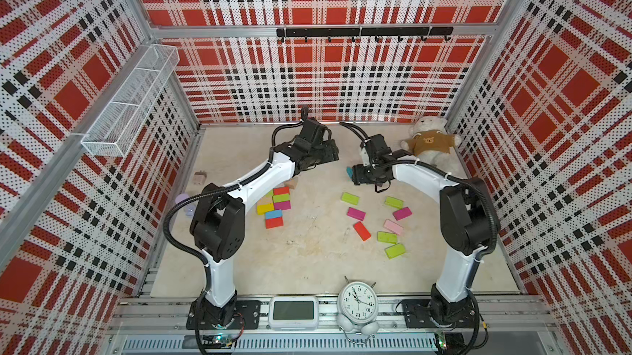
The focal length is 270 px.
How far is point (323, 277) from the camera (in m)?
0.820
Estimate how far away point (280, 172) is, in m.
0.603
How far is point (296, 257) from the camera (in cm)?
86.4
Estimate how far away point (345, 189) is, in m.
1.017
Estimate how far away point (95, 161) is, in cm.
70.2
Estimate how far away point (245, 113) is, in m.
1.252
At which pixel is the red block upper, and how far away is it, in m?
(285, 191), 1.008 m
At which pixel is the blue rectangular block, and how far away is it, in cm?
(270, 214), 95.2 cm
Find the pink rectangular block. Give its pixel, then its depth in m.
(392, 226), 0.915 m
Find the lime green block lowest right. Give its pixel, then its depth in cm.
(393, 250), 86.6 cm
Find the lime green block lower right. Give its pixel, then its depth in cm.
(387, 237), 88.5 cm
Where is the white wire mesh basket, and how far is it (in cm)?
(114, 134), 69.6 cm
